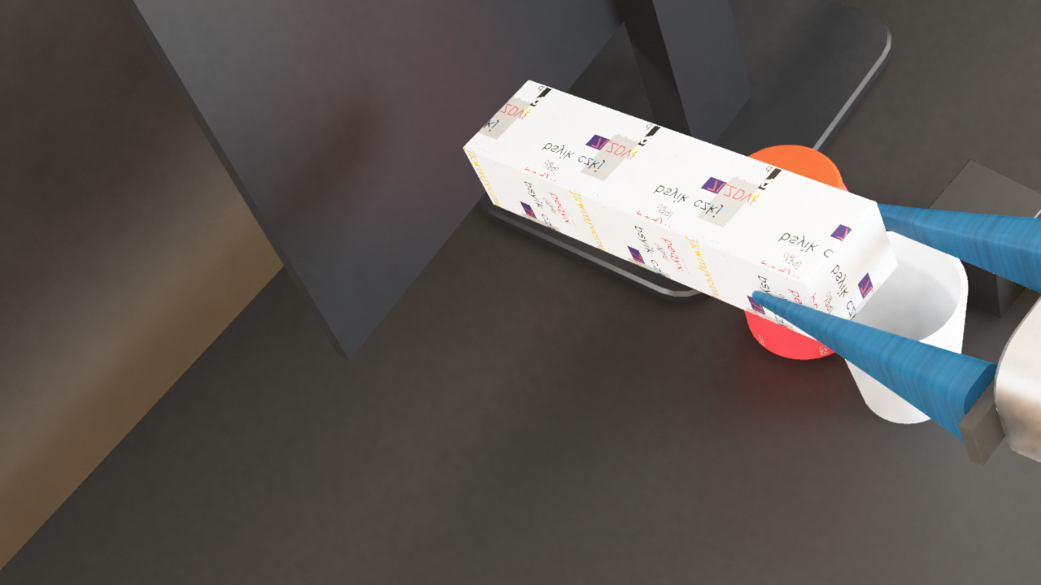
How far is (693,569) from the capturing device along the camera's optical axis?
969mm

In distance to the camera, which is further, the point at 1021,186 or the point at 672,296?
the point at 672,296

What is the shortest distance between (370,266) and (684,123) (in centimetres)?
23.1

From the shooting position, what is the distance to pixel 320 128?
861 mm

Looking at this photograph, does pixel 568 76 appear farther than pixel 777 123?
No

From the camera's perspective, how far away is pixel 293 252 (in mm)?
879

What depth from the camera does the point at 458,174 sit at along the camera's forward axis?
960mm

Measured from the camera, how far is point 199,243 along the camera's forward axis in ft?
3.847

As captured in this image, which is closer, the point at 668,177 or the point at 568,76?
the point at 668,177

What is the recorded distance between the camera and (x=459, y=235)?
1.127m

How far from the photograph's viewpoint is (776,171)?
29.25 inches

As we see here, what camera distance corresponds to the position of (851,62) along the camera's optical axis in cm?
111.4

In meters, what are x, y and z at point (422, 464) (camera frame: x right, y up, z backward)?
(-0.053, -0.092, -1.044)

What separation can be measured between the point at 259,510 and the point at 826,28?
42.8cm

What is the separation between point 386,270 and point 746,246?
26.7 cm

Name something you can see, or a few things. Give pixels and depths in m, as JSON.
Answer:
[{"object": "box", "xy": [681, 205], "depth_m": 0.749}]

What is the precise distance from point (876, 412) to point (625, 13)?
9.63 inches

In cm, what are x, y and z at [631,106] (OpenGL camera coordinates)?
(6.5, 10.9, -113.7)
